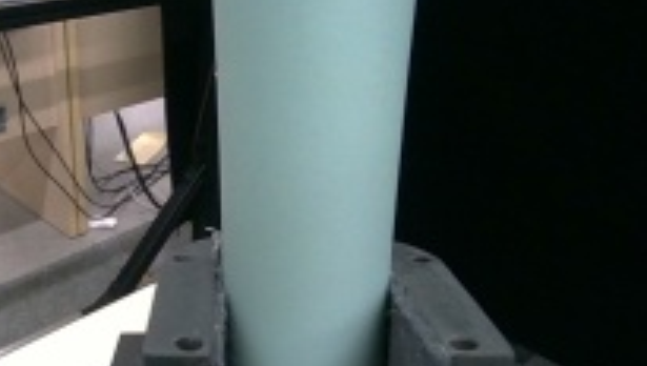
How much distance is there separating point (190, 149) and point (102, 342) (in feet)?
3.37

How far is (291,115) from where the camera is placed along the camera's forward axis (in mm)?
81

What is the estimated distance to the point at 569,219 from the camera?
0.85 metres

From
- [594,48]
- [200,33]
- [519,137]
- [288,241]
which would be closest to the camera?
[288,241]

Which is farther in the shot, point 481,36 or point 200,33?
point 200,33

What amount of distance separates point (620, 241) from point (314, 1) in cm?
82.3

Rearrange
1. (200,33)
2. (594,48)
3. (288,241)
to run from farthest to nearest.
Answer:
1. (200,33)
2. (594,48)
3. (288,241)

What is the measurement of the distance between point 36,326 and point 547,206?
1158 mm

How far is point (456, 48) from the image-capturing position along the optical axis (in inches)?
34.35

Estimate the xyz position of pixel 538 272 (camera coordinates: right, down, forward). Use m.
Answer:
(0.262, 0.114, 0.889)

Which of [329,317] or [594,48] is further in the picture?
[594,48]

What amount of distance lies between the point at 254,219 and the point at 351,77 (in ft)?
0.07

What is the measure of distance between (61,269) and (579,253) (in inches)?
50.78

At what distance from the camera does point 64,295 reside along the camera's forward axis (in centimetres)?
160.4

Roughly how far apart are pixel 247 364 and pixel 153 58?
1843mm

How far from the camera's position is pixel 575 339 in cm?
88.8

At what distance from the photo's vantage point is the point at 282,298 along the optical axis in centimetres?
8.7

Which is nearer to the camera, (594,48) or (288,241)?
(288,241)

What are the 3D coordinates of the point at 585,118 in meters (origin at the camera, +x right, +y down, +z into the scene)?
(0.282, -0.068, 0.812)

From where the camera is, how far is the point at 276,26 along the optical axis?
7.9 centimetres

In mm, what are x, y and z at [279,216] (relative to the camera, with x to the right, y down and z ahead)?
(-6, 4, 84)

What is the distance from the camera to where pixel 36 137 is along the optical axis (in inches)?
65.80

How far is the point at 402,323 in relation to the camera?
9.0 centimetres
